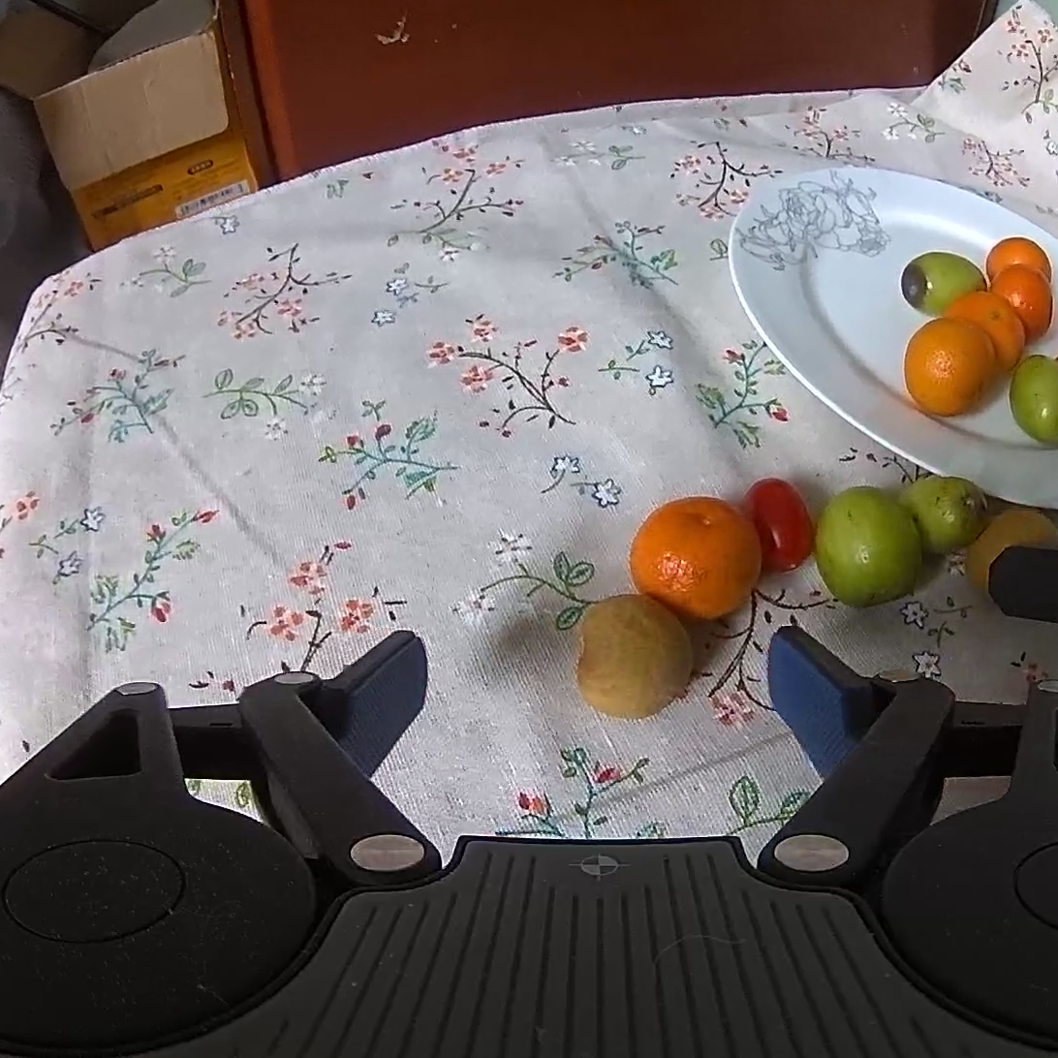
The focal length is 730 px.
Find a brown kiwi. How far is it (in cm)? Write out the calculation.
Position in the image: (634, 655)
Opposite edges: (635, 594), (635, 719)
Size in pixels = 719 - 594 = 125 px
True size ≈ 3.0 cm
Distance = focal length · true size / size in pixels = 730 · 3.0 / 125 = 17.5 cm
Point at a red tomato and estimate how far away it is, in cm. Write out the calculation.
Position in the image: (780, 523)
Opposite edges: (764, 478), (795, 568)
Size in pixels = √((795 - 764)² + (568 - 478)²) = 95 px
True size ≈ 2.7 cm
Distance = focal length · true size / size in pixels = 730 · 2.7 / 95 = 20.7 cm
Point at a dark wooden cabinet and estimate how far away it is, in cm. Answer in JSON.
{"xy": [600, 12], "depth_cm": 29.8}
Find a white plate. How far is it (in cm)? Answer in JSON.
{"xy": [823, 303], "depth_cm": 26.7}
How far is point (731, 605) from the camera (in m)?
0.176
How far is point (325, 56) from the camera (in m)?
0.265
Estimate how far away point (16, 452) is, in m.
0.205
